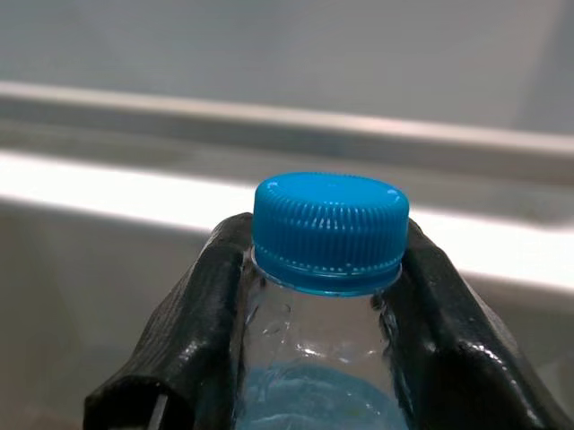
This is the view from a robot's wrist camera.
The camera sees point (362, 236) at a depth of 2.4 in.
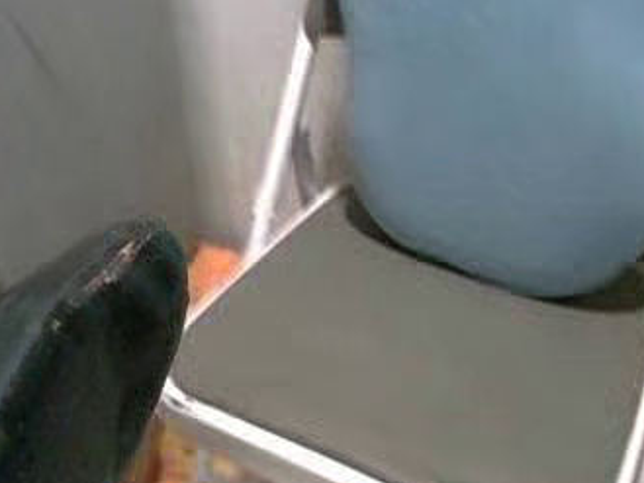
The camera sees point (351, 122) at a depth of 29.4 in.
